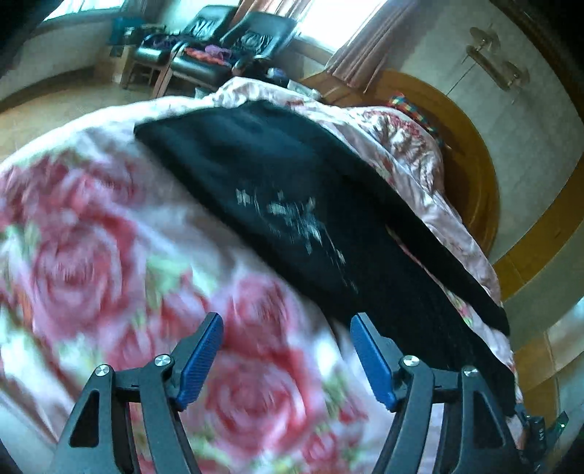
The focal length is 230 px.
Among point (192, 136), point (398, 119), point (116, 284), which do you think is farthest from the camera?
point (398, 119)

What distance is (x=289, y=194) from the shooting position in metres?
0.22

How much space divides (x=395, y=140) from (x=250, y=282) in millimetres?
1279

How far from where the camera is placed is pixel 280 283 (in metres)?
0.17

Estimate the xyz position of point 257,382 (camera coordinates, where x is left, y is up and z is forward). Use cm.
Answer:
(1.9, -8.3, 12.9)

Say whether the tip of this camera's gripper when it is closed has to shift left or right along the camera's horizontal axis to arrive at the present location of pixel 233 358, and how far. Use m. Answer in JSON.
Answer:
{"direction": "left", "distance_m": 0.033}

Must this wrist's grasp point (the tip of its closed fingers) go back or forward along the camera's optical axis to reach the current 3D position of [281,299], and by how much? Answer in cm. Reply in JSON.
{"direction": "forward", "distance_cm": 3.3}

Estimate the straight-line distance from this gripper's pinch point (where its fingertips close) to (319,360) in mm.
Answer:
53

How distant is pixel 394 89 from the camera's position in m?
1.20

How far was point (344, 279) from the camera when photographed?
0.21m

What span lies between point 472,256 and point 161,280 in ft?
2.79

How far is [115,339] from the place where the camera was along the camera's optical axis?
0.09 m

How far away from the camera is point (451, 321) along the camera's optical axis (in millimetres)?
307

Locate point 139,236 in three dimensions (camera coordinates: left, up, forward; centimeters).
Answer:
(9.6, 1.2, 12.3)

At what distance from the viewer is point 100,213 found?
112 millimetres

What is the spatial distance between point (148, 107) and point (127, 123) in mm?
41

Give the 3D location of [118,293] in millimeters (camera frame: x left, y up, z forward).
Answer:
(98, -23, 103)

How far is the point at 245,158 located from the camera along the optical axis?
0.669 feet

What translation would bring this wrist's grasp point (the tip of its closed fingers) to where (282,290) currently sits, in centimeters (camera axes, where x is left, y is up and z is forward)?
(0.3, 0.8, 3.7)

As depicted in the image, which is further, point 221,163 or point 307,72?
point 307,72

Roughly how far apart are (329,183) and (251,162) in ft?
0.36

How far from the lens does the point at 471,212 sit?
1447 mm

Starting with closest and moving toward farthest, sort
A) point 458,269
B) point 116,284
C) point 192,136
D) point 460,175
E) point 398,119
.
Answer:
point 116,284 < point 192,136 < point 458,269 < point 398,119 < point 460,175

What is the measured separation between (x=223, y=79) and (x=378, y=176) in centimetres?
139.1

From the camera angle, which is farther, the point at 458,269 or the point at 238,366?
the point at 458,269

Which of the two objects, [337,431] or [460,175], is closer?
[337,431]

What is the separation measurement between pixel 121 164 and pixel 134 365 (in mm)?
146
